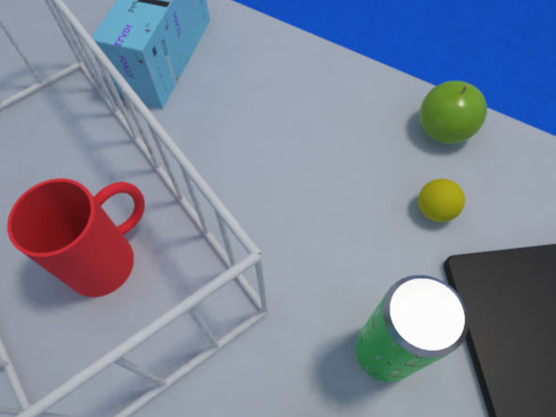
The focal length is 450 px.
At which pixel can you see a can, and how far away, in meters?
(411, 328), 0.285 meters

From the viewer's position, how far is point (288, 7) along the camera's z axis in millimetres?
1694

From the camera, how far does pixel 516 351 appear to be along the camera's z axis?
396 mm

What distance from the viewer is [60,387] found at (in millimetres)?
258

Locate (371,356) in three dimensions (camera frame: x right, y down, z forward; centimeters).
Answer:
(7.2, 11.5, 35.3)

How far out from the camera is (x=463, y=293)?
420 mm

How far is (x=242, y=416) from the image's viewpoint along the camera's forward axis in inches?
15.12

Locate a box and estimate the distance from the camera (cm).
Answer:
(153,36), 47.3 cm

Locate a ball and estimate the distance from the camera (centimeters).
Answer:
[442, 199], 43.3 centimeters

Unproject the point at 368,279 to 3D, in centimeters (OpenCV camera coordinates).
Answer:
(8.6, 6.8, 43.9)

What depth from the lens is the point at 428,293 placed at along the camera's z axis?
0.968 feet

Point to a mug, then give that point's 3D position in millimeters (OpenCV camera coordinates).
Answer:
(62, 221), at (-202, 12, 417)

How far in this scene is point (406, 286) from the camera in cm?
29.8

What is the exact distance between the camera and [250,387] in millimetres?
395
